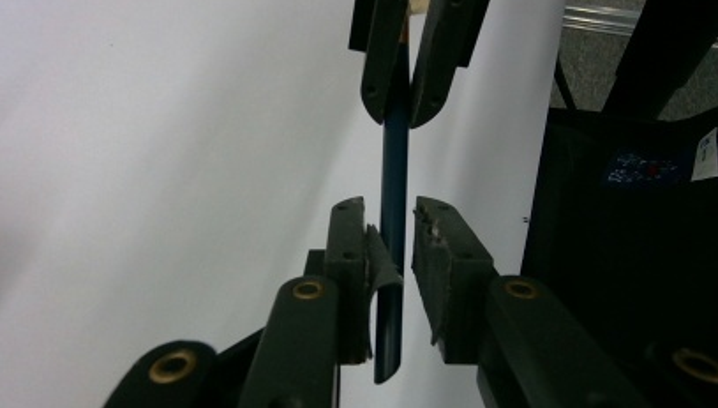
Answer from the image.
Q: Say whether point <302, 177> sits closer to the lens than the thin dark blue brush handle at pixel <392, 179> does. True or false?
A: False.
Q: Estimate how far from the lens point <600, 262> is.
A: 20.1 cm.
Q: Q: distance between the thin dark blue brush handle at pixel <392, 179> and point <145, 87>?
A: 21.6 cm.
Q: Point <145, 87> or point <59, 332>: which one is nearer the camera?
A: Point <59, 332>.
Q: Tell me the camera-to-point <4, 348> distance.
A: 18.0 cm.
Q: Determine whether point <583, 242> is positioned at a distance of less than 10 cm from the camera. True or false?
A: False.
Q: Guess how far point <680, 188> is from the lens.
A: 20.7 cm.
